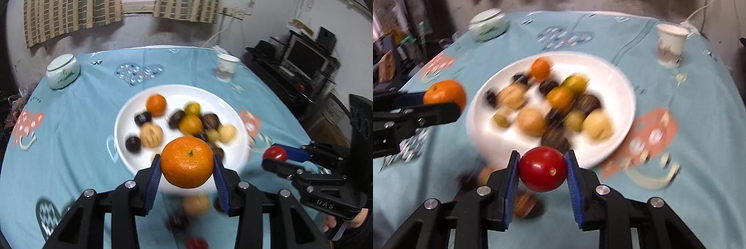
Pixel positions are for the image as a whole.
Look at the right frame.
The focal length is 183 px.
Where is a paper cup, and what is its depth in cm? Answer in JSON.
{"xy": [670, 46], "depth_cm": 28.7}
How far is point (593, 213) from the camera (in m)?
0.068
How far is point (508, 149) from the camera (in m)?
0.250
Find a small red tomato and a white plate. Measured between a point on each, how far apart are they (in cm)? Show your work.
Small red tomato: pixel (543, 168), depth ≈ 10.2 cm
White plate: pixel (617, 87), depth ≈ 27.5 cm
Gap across the image ≈ 13.7 cm
Depth gap = 27.5 - 10.2 = 17.3 cm
Distance = sqrt(gap across the image^2 + depth gap^2) = sqrt(13.7^2 + 17.3^2) = 22.1 cm
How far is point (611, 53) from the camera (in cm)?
38.2
